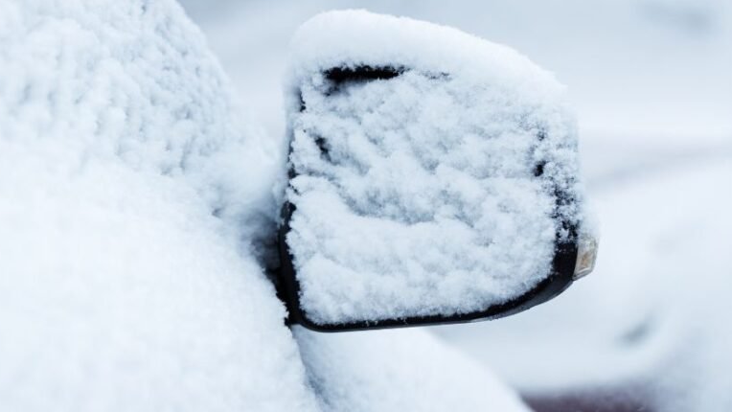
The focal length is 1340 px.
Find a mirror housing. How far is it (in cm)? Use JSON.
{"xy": [425, 178], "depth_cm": 97.9}
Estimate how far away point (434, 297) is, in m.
0.971
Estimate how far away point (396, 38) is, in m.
0.985
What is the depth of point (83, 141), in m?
0.925
